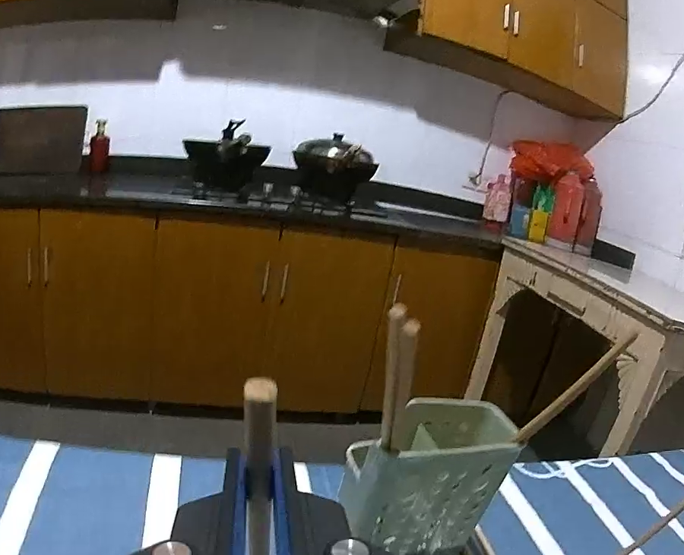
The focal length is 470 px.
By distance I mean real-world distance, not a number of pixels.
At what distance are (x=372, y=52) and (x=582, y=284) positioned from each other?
52.12 inches

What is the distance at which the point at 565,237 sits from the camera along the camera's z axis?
1.951 m

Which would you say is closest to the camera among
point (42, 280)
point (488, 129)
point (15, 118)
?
point (42, 280)

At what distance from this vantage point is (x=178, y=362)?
1.470 metres

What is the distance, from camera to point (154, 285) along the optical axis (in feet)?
4.508

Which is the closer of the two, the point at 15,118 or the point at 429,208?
the point at 15,118

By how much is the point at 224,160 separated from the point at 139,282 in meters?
0.492

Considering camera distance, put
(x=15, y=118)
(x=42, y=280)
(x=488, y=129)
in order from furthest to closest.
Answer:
(x=488, y=129)
(x=15, y=118)
(x=42, y=280)

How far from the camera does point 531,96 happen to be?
6.841ft

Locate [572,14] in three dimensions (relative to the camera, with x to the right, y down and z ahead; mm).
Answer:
(1086, -1216, 1683)

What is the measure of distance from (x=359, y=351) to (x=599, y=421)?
1.274 m

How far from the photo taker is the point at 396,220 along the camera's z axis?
64.06 inches

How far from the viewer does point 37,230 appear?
121.8 centimetres

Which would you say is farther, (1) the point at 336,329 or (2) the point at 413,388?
(2) the point at 413,388

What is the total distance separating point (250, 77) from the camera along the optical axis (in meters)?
1.802

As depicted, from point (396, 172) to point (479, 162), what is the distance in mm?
445

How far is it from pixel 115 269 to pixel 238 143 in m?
0.565

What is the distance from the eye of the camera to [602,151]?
2.062 metres

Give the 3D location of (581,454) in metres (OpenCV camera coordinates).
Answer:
(1.112, 0.730, 1.794)

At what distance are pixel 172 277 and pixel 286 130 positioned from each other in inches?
33.81

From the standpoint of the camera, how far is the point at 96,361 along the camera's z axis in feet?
4.556

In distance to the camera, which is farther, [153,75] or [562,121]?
[562,121]

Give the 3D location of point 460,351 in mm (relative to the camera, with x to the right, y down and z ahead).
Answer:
(458, 267, 1729)
